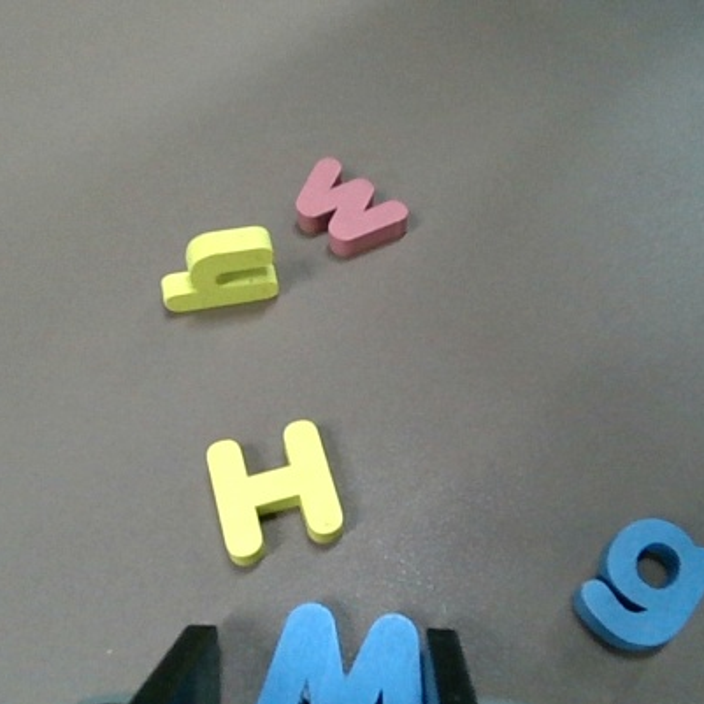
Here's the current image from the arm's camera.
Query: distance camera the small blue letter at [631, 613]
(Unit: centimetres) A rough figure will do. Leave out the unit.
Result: 16
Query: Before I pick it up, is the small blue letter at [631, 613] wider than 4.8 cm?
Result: no
